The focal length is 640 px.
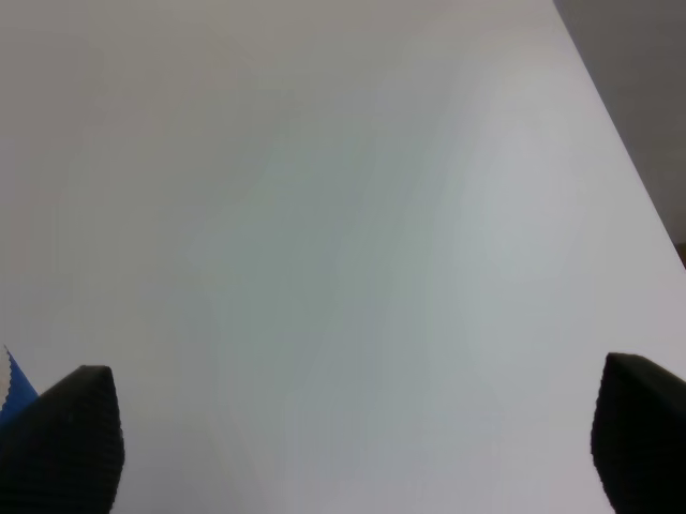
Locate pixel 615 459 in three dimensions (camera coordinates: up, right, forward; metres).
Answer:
(-0.035, 0.049, 0.115)

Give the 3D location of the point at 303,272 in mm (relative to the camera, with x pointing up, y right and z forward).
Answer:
(-7, -23, 403)

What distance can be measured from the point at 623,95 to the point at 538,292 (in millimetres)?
574

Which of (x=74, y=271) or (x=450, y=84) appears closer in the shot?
(x=74, y=271)

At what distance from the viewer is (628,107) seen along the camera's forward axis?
877 mm

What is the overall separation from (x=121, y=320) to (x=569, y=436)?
10.16 inches

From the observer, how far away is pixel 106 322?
380 mm

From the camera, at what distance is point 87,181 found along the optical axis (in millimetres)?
444

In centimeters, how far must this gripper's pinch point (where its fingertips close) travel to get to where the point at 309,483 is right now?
22.3

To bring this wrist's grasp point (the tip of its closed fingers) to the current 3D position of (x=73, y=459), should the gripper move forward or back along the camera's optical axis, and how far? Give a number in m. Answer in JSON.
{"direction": "back", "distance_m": 0.021}

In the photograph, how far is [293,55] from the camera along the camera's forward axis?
53.0 centimetres

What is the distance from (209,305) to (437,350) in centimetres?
13.8

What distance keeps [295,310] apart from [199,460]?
0.101 m

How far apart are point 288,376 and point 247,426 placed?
1.41 inches

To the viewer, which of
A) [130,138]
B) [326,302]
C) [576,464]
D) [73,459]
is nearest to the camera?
[73,459]

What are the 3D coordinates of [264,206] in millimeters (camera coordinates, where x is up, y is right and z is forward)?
(37, -52, 434)

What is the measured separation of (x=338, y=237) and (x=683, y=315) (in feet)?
0.697

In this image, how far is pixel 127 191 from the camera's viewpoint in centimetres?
44.0

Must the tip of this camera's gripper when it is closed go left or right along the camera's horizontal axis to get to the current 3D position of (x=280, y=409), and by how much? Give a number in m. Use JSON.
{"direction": "left", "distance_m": 0.037}

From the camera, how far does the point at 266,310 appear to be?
38.6cm

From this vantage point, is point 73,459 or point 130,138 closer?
point 73,459

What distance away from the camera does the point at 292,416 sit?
0.347 m

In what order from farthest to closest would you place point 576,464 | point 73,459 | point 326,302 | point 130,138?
point 130,138, point 326,302, point 576,464, point 73,459

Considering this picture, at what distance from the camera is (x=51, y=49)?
0.528 m

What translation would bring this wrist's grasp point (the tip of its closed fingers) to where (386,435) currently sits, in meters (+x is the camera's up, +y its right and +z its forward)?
(-0.061, 0.019, 0.222)

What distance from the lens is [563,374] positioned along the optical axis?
363 mm
